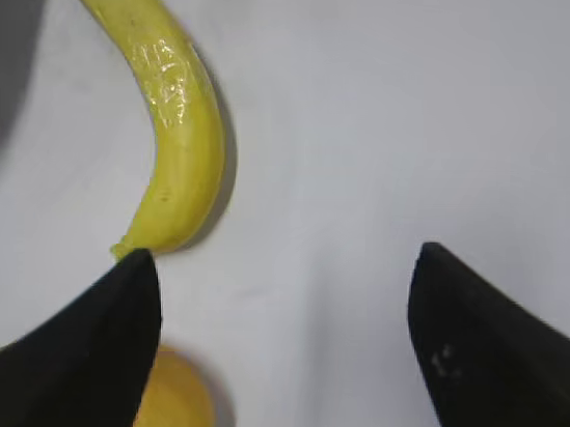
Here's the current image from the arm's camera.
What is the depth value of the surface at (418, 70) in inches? 10.9
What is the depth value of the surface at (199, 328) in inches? 10.6
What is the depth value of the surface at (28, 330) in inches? 10.7
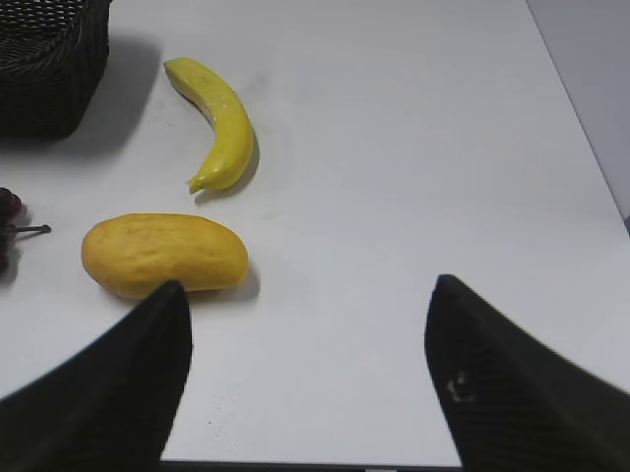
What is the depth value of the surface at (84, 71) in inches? 16.8
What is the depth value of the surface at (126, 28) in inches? 22.6
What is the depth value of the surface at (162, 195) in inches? 16.8
